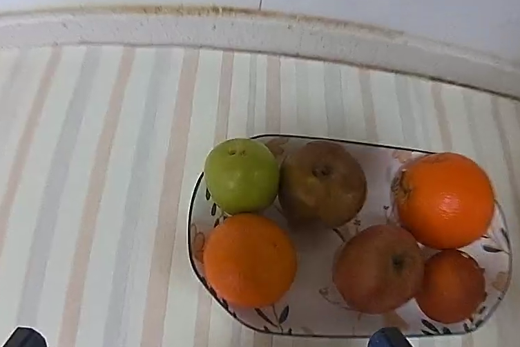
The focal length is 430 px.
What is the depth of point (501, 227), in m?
0.305
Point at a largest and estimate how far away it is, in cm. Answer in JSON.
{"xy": [445, 198], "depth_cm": 26.4}
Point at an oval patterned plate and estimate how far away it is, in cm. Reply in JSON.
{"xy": [501, 287], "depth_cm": 28.5}
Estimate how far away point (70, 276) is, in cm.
31.8
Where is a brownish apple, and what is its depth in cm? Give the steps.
Location: (323, 184)
Edges: (320, 227), (325, 142)
Size in pixels = sqrt((325 - 320)**2 + (227 - 142)**2) = 85 px
Physical size ~ 6.0 cm
Depth = focal length * physical size / size in pixels = 430 * 6.0 / 85 = 30.4 cm
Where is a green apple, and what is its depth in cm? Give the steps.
Location: (242, 175)
Edges: (204, 179), (279, 172)
Size in pixels = sqrt((279 - 204)**2 + (179 - 172)**2) = 75 px
Physical size ~ 5.0 cm
Depth = focal length * physical size / size in pixels = 430 * 5.0 / 75 = 28.7 cm
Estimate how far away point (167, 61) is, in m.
0.398
